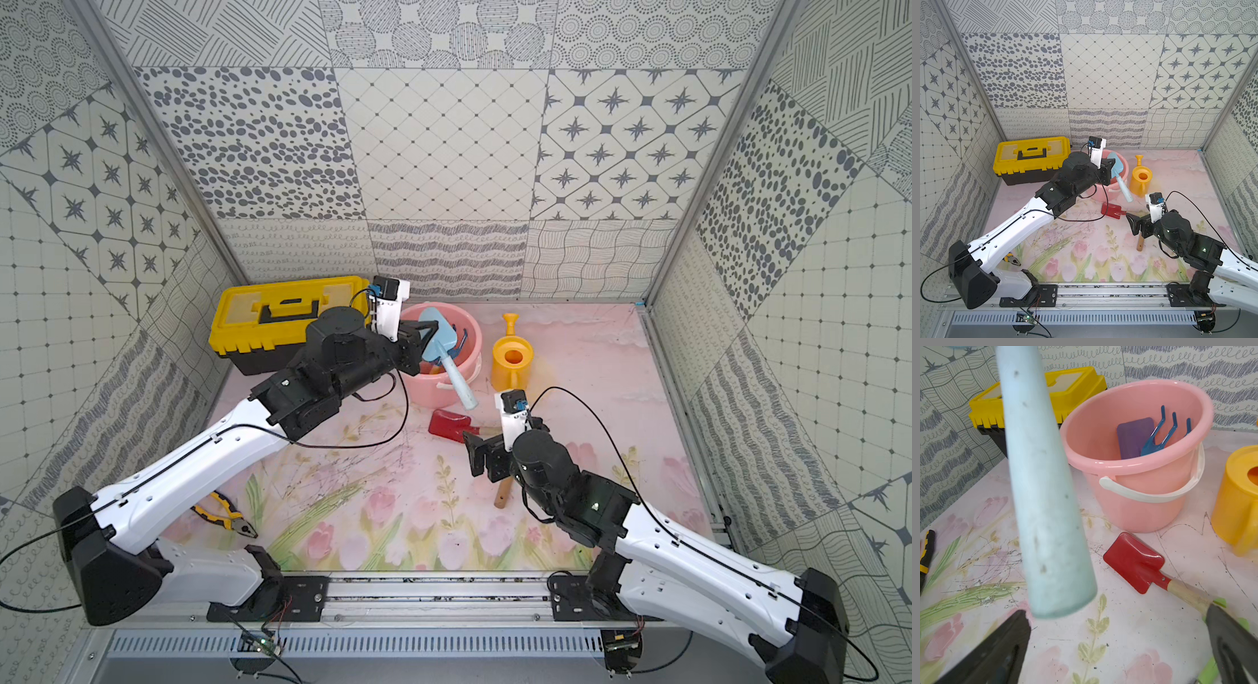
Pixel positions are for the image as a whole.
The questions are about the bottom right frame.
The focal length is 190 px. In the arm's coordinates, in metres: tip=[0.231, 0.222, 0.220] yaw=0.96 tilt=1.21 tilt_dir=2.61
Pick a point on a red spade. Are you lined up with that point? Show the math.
Red spade: pixel (1134, 562)
Spot straight below the gripper: (1116, 619)
Offset right in the image ≈ -0.008 m (as if seen from straight overhead; perspective puts the point's pixel right of the landing spot)
Offset up in the image ≈ 0.135 m
Image right, in the arm's axes = (cos(yaw), sin(yaw)) = (cos(0.96), sin(0.96)) = (0.574, 0.819)
Image up, in the arm's axes = (-sin(yaw), cos(yaw)) = (-0.819, 0.574)
Move = offset right · image right + offset up · image up = -0.008 · (0.574, 0.819) + 0.135 · (-0.819, 0.574) = (-0.115, 0.071) m
Target = tip + move = (0.231, 0.222) + (-0.115, 0.071) = (0.116, 0.293) m
Length of the move = √((-0.115)² + 0.071²) = 0.135 m
Lined up (within 0.02 m)? 0.135 ≥ 0.02, so no
